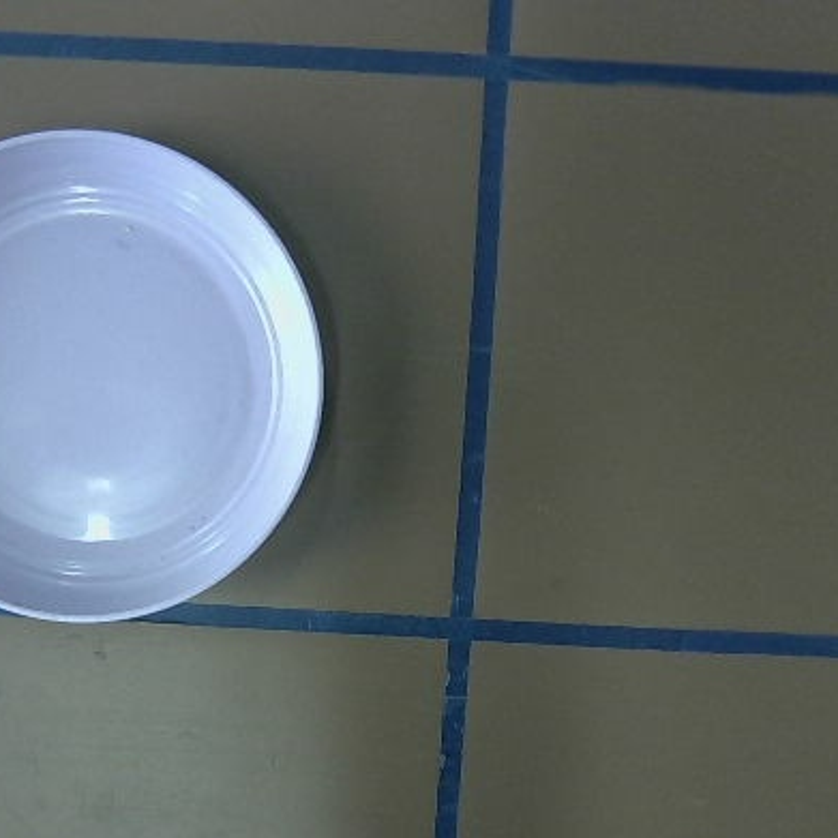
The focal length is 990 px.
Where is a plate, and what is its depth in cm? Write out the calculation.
Pixel: (82, 365)
Endpoints: (79, 131), (79, 620)
Span in pixels = 620 - 131 = 489 px
Actual span ≈ 19.8 cm
Depth = focal length · actual span / span in pixels = 990 · 19.8 / 489 = 40.1 cm
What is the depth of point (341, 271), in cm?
42.5
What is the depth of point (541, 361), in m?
0.43
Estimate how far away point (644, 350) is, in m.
0.43
